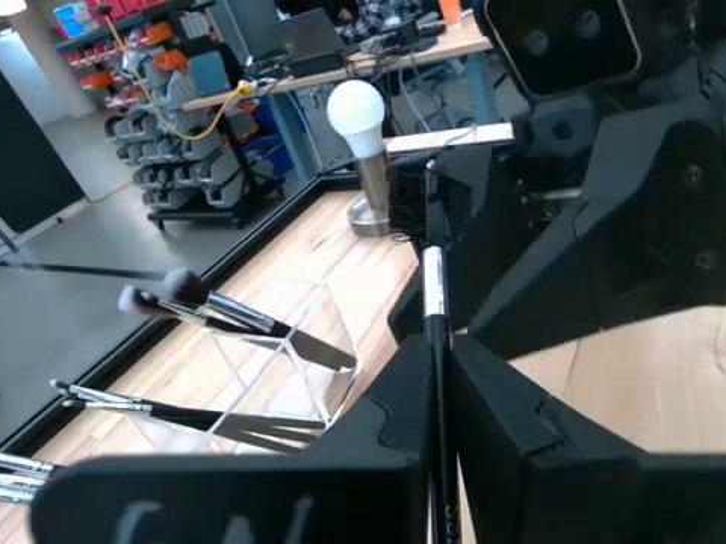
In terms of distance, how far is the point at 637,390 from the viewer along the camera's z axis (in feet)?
0.869

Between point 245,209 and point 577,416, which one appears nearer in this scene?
point 577,416

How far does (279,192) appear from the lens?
3197 millimetres

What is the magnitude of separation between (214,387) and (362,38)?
200.1cm

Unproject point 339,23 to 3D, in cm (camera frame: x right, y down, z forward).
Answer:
(-10.6, -115.5, 228.8)

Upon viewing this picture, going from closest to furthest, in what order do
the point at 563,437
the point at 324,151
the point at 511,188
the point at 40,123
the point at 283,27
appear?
the point at 563,437 → the point at 511,188 → the point at 283,27 → the point at 324,151 → the point at 40,123

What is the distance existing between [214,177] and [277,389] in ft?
8.939

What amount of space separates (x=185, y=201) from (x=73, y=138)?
4.866ft

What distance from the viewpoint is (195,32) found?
2619 mm

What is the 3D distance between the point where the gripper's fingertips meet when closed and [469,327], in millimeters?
19

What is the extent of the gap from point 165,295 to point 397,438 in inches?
10.11

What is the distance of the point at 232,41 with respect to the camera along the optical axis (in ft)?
8.171

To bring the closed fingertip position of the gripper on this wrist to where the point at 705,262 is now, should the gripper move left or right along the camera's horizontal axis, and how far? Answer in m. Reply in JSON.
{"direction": "right", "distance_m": 0.079}

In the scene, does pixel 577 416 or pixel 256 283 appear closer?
pixel 577 416

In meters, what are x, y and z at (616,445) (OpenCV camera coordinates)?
(0.032, 0.022, 0.058)

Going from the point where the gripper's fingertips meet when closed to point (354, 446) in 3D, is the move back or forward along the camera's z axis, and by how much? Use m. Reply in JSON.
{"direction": "back", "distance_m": 0.048}

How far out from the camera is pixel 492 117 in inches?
80.60

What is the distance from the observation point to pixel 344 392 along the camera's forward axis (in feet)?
1.140

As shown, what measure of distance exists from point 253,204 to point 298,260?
2.626m

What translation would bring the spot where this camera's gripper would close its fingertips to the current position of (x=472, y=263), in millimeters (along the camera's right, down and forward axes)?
(18, -23, 52)

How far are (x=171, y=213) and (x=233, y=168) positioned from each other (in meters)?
0.607

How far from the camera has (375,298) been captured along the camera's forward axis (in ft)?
1.422

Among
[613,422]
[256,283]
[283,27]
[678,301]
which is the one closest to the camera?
[678,301]

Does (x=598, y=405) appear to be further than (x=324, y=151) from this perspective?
No

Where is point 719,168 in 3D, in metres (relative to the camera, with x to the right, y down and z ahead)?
(0.095, -0.028, 0.123)

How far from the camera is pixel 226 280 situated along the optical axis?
22.01 inches

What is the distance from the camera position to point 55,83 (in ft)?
12.397
